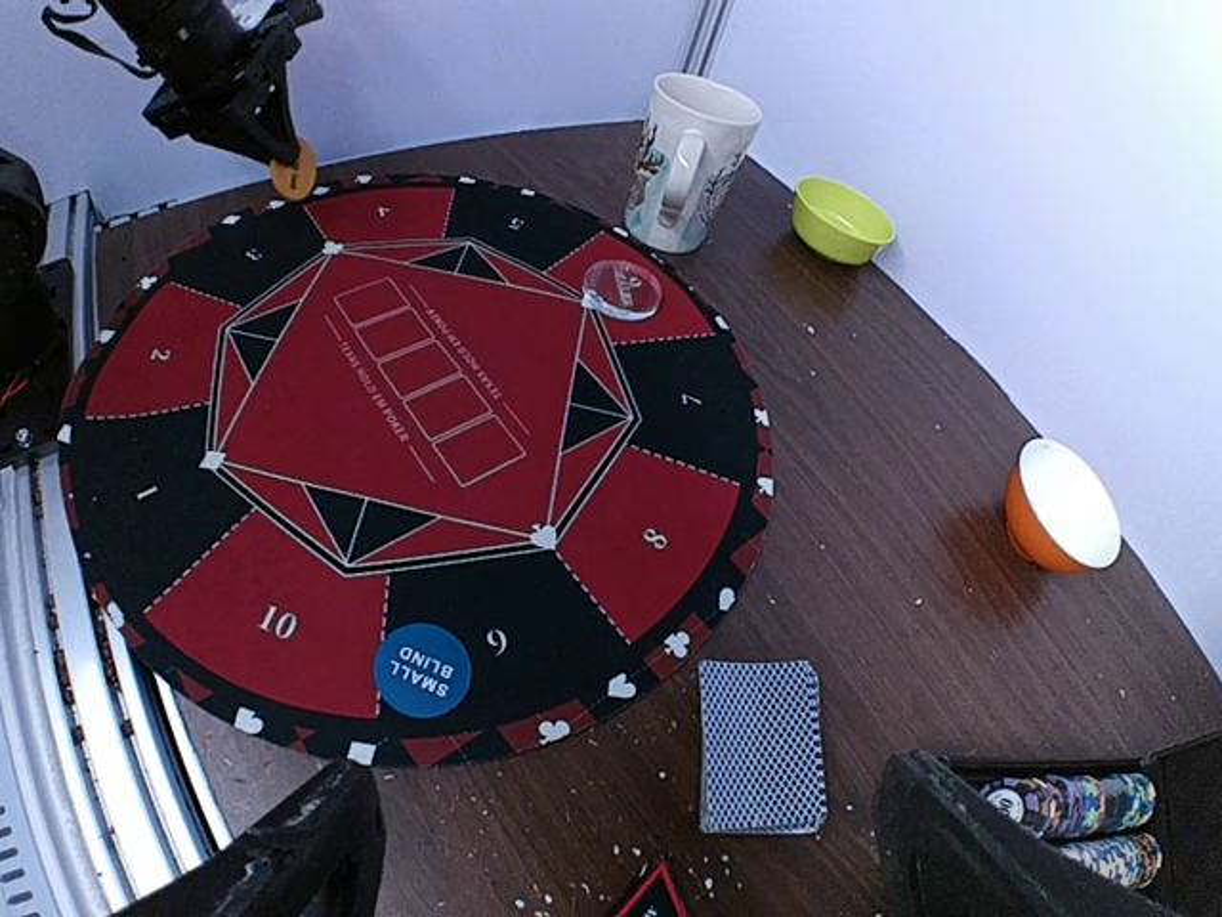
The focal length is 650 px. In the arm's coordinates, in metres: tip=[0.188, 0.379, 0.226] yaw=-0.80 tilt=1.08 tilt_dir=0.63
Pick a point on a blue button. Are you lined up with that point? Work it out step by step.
Blue button: at (422, 667)
Going straight down, the gripper lands at: (519, 853)
Error right in the image: about -0.051 m
Error up in the image: about 0.086 m
Image right, in the arm's axes = (cos(yaw), sin(yaw)) = (cos(-0.80), sin(-0.80)) = (0.697, -0.717)
Image up, in the arm's axes = (-sin(yaw), cos(yaw)) = (0.717, 0.697)
Move = error right * image right + error up * image up = -0.051 * (0.697, -0.717) + 0.086 * (0.717, 0.697) = (0.026, 0.097) m
Goal = tip + move = (0.188, 0.379) + (0.026, 0.097) = (0.214, 0.476) m
Length of the move = sqrt(0.026^2 + 0.097^2) = 0.100 m
Lined up (within 0.02 m)? 0.100 >= 0.02, so no
